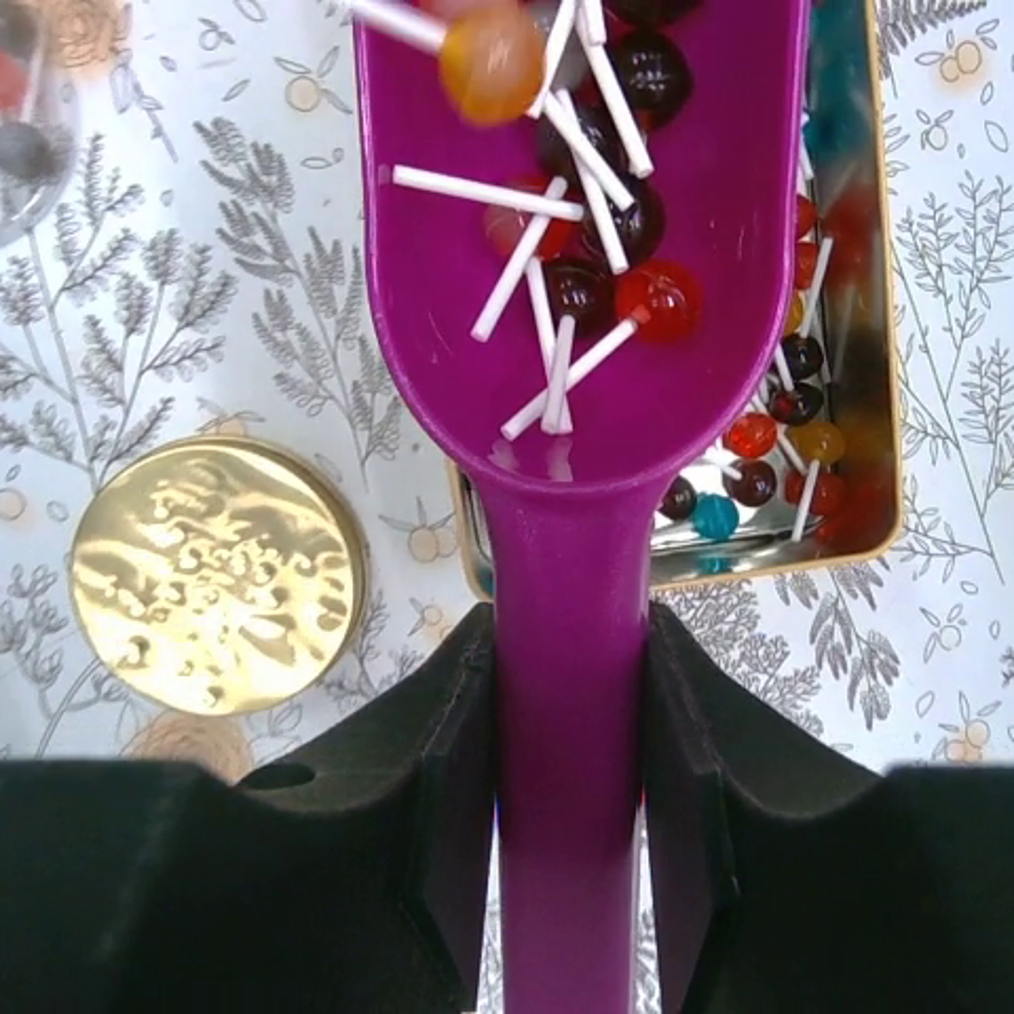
In the real world, how wide is the gold tin at (216, 560) in millimeters?
=> 84 millimetres
whats closer to the camera the purple scoop at (569, 501) or the gold tin at (216, 560)
=> the purple scoop
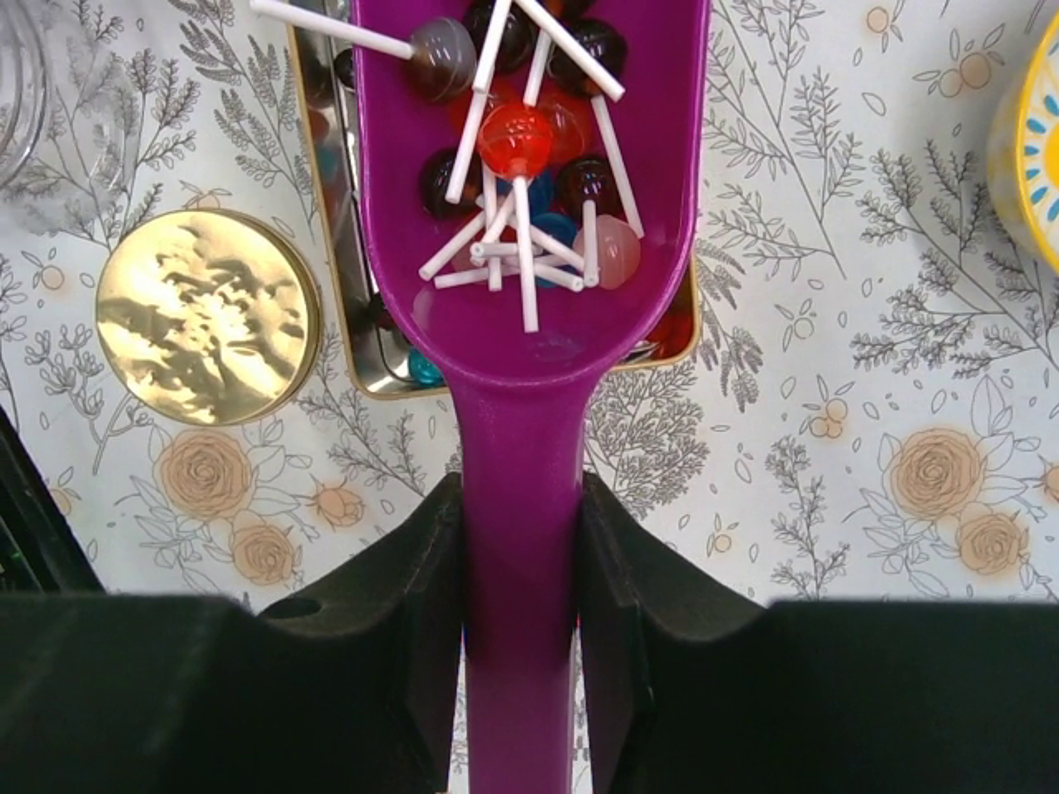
In the real world, how wide is the round gold lid at (207, 305) in millimeters?
=> 85 millimetres
whats closer to the camera the stiff purple plastic scoop at (520, 384) or the round gold lid at (207, 305)
=> the stiff purple plastic scoop
